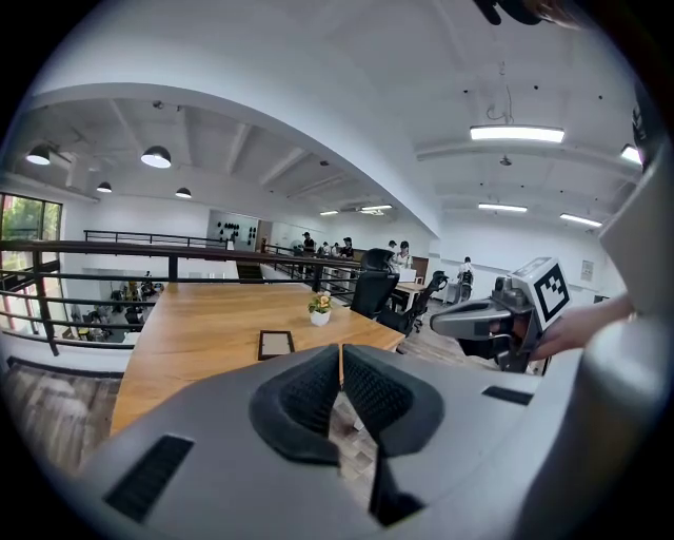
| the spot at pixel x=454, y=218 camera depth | 451.2 cm |
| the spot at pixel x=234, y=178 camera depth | 448.6 cm |
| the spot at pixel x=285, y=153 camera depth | 345.0 cm |
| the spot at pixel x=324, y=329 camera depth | 66.3 cm |
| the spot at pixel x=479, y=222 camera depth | 397.4 cm |
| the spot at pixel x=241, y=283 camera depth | 109.6 cm |
